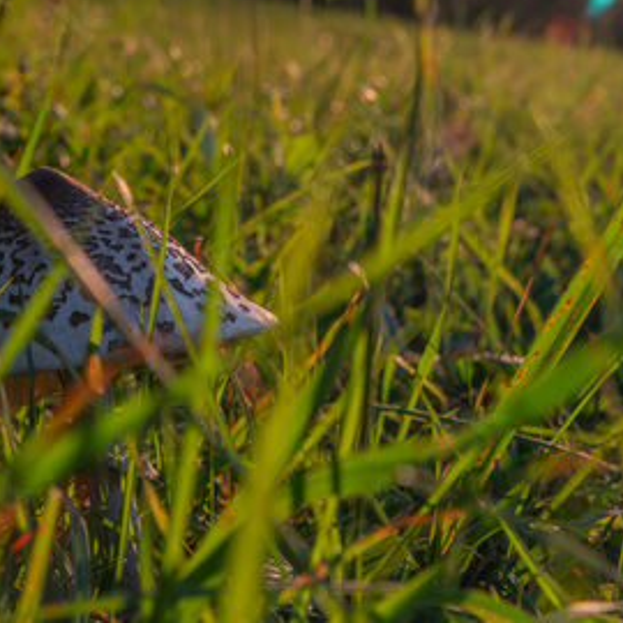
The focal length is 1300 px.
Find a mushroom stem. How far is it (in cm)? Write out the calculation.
Pixel: (121, 506)
Edges: (107, 388), (132, 589)
Size in pixels = √((132 - 107)² + (589 - 388)²) = 203 px
Actual size ≈ 6.4 cm
Depth = focal length · actual size / size in pixels = 1300 · 6.4 / 203 = 41.0 cm
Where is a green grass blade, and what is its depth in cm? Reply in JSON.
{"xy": [621, 229], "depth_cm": 38.5}
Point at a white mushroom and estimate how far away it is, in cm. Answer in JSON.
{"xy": [77, 312], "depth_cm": 46.0}
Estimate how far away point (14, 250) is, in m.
0.48
